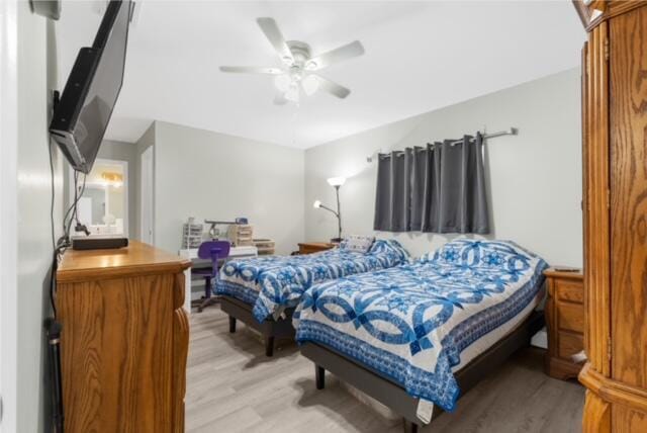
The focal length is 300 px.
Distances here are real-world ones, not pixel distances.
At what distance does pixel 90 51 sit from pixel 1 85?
55 centimetres

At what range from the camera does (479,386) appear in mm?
2107

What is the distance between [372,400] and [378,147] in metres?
3.29

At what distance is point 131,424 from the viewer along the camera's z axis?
93 cm

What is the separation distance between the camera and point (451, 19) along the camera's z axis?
6.66 feet

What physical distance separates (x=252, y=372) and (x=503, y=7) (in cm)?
309

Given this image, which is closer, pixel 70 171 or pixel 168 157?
pixel 70 171

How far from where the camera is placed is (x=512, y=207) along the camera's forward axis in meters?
3.04

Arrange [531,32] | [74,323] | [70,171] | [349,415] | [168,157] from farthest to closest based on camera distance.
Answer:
[168,157] → [70,171] → [531,32] → [349,415] → [74,323]

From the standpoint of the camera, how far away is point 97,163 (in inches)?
206

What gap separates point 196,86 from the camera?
3.07 m

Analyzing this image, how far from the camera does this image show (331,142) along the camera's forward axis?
5.15 metres

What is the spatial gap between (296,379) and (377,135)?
11.1 feet

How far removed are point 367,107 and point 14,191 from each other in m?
3.53

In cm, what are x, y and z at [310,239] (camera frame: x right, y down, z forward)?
(-23, 42, 554)

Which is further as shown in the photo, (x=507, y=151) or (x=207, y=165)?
(x=207, y=165)

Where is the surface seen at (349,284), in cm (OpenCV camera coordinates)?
(18, 49, 214)

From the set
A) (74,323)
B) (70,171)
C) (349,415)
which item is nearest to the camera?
(74,323)

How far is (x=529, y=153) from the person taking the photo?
292cm

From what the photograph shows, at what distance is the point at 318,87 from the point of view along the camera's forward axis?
8.42ft

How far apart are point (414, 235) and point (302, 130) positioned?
2243mm

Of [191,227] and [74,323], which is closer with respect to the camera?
[74,323]

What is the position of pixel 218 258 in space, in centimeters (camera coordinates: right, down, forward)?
(-134, 54, 383)
